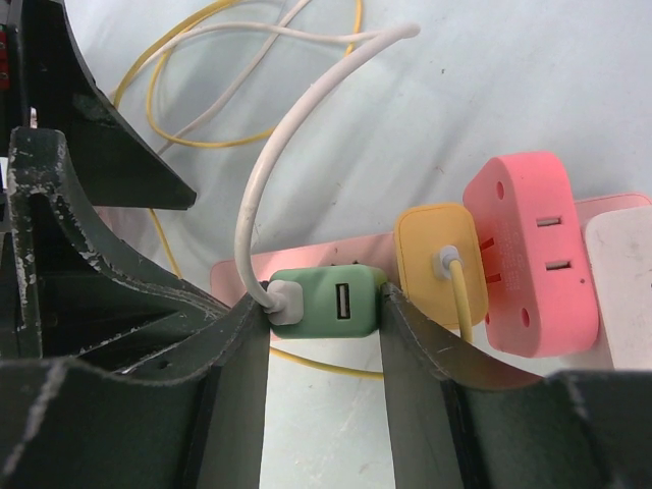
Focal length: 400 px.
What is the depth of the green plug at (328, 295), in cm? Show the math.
Actual span: about 2.4 cm
Edges: (328, 266), (329, 338)
Span in the image = sqrt((329 - 328)^2 + (338 - 266)^2) = 72 px
Depth = focal length * actual span / span in the image = 400 * 2.4 / 72 = 13.3 cm
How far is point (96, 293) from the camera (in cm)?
12.6
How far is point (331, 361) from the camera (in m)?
0.21
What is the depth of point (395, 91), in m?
0.21
